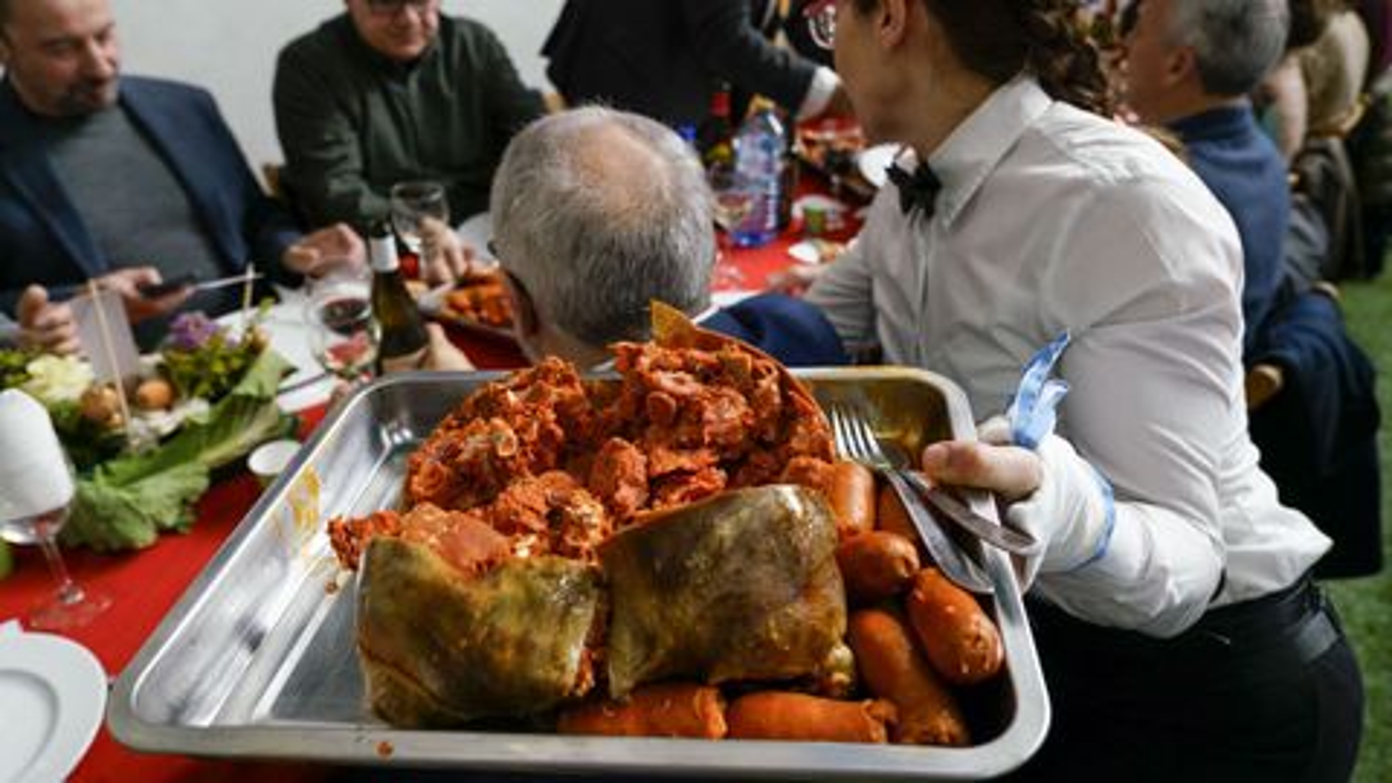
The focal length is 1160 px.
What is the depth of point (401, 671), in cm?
74.6
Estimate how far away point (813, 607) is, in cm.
74.9
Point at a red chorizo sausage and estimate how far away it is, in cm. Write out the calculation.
Position in the image: (810, 717)
Opposite edges: (729, 714), (891, 720)
Size in the image = √((891 - 729)² + (720 - 714)²) = 162 px
Real size ≈ 10.2 cm
Depth = focal length · real size / size in the image = 1160 · 10.2 / 162 = 73.0 cm
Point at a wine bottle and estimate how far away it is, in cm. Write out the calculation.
Position in the image: (392, 305)
Opposite edges: (378, 224), (407, 369)
Size in the image = √((407 - 378)² + (369 - 224)²) = 148 px
Real size ≈ 19.6 cm
Depth = focal length · real size / size in the image = 1160 · 19.6 / 148 = 153.6 cm
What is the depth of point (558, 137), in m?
1.12
